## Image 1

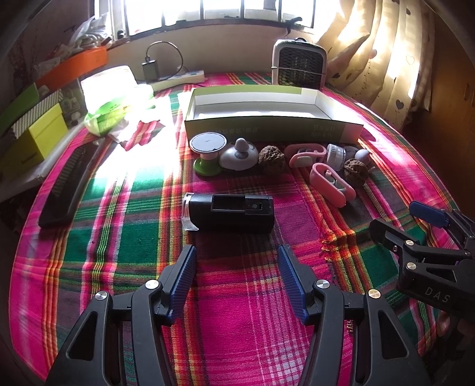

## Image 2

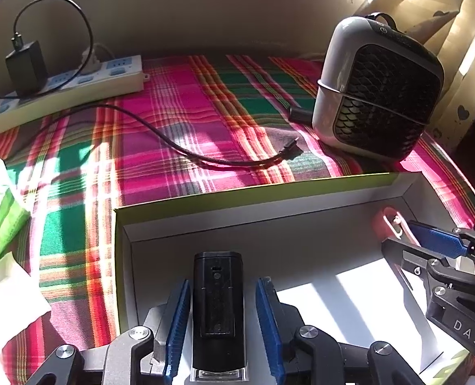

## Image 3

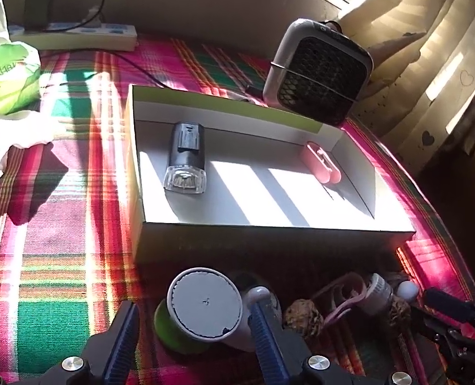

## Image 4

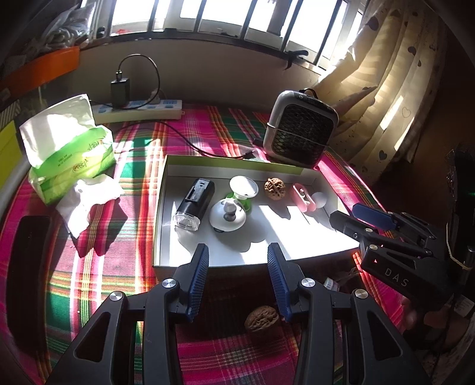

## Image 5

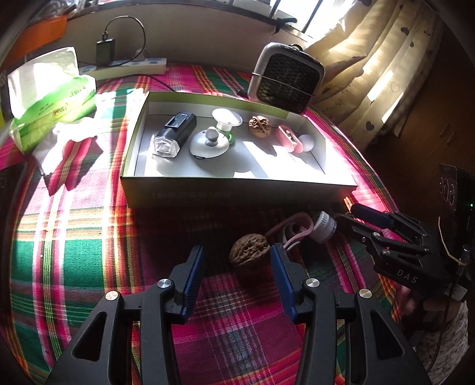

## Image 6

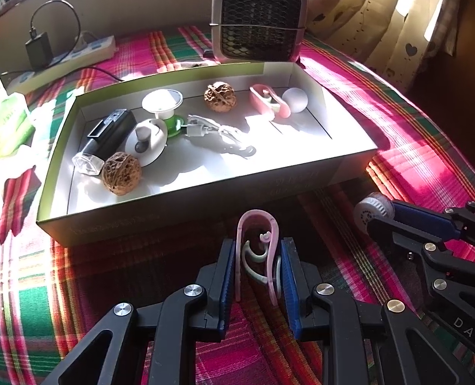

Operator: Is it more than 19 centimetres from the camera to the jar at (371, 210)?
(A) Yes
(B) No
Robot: B
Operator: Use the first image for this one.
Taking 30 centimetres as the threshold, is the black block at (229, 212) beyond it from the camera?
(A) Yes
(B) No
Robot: B
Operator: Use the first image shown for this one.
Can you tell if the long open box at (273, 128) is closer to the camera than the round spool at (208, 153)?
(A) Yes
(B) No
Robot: B
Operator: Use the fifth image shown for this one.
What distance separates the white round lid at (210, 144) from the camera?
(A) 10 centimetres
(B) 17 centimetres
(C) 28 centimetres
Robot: B
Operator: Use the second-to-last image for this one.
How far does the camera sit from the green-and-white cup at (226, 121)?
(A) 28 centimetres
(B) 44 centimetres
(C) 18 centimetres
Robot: C
